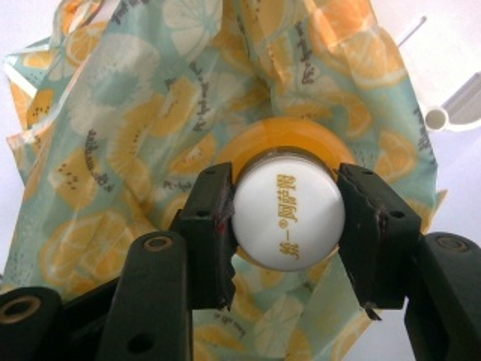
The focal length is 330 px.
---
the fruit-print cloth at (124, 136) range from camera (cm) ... 15.2
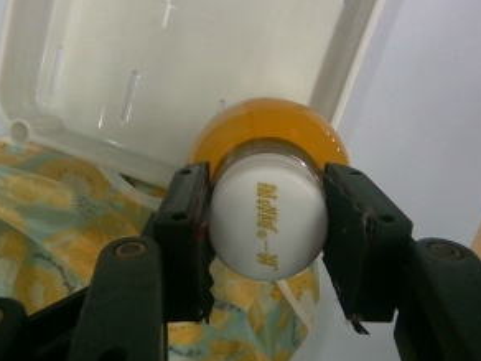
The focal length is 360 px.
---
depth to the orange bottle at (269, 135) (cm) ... 11.8
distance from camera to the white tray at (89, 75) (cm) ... 24.3
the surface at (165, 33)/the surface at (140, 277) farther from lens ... surface at (165, 33)
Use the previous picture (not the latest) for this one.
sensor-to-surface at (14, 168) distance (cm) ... 26.8
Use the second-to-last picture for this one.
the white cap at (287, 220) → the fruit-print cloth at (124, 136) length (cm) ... 9.5
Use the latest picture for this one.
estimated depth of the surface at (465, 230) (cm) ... 25.3
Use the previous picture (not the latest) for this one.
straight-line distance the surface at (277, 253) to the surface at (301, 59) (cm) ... 9.9
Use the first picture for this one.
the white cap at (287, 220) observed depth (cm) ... 9.1
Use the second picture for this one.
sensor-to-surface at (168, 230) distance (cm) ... 7.6
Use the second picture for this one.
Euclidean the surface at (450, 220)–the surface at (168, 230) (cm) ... 24.0
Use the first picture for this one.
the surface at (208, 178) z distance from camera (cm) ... 9.9
